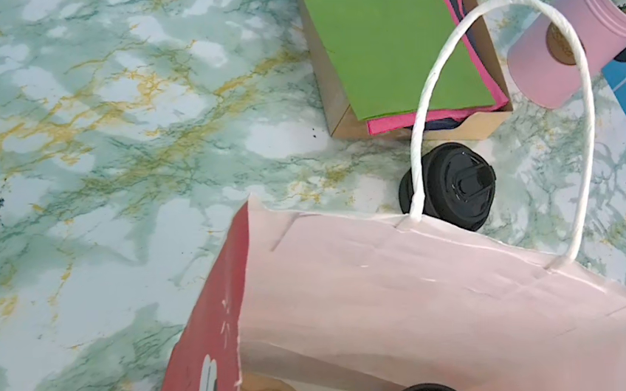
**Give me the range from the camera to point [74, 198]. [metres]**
0.418 metres

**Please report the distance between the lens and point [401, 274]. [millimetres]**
224 millimetres

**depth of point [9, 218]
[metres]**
0.399 metres

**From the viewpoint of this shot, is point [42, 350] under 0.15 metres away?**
No

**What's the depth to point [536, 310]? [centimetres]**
23.8 centimetres

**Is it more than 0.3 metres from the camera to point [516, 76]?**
Yes

